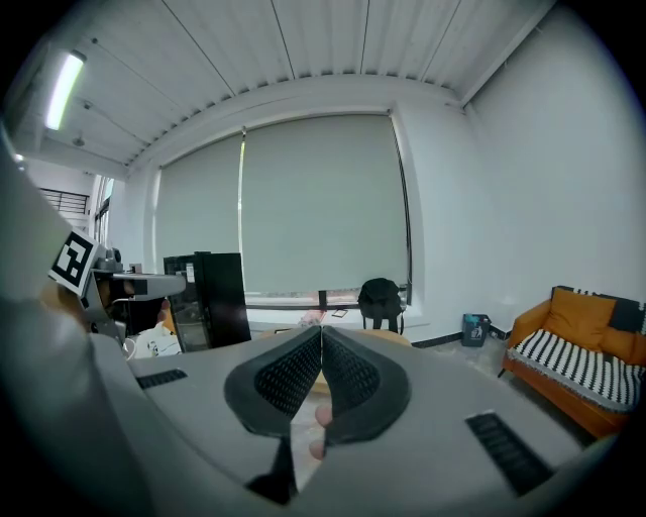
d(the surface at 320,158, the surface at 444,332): 2.15 metres.
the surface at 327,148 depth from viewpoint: 1.40 metres.
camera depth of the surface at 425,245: 1.16 metres.
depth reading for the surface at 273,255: 1.48 metres.
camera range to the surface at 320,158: 1.41 metres.
